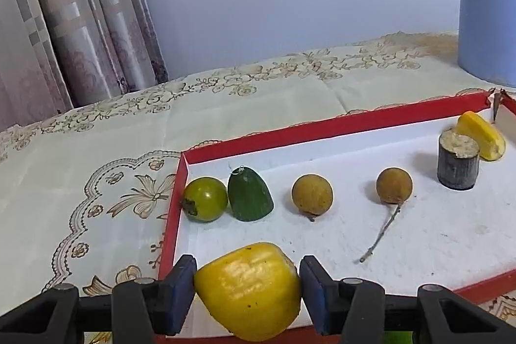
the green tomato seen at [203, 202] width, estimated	0.035 metres
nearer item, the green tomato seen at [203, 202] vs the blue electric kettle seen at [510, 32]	the green tomato
